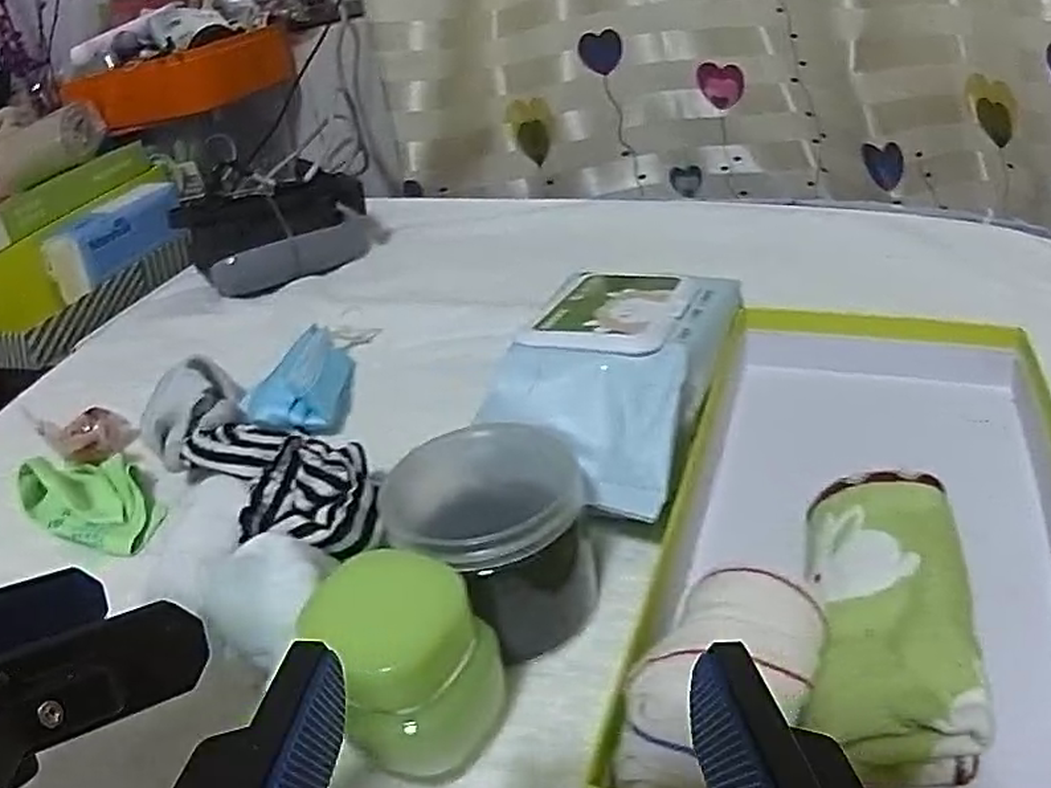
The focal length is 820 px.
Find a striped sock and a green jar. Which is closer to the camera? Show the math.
Striped sock: pixel (305, 484), depth ≈ 33.6 cm
Green jar: pixel (404, 669), depth ≈ 21.6 cm
Compare the depths: 21.6 < 33.6
Answer: green jar
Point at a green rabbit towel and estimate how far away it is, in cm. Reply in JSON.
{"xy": [894, 616], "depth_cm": 22.6}
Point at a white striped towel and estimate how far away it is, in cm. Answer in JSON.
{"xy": [735, 603], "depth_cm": 22.5}
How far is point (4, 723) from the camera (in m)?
0.109
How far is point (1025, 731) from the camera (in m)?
0.211
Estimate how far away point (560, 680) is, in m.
0.274
